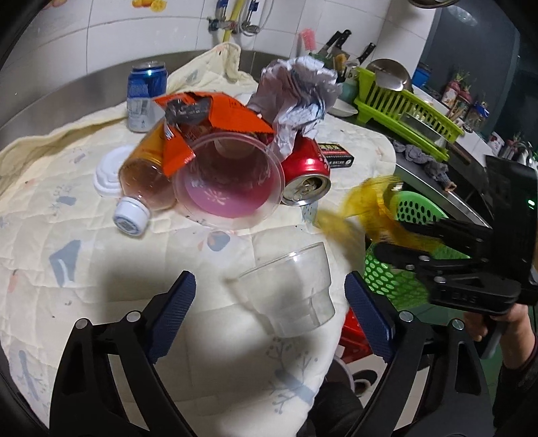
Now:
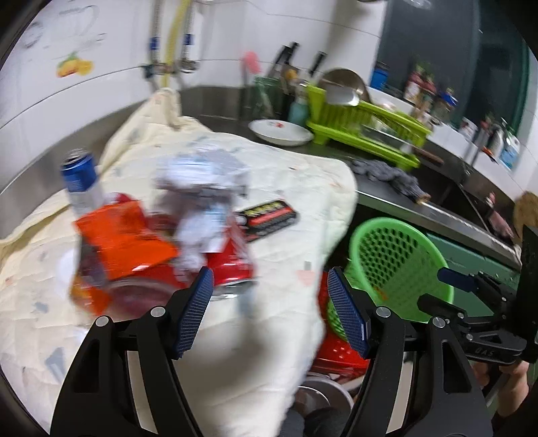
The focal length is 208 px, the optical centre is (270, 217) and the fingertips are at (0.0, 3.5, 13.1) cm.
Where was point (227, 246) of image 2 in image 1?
[310, 148]
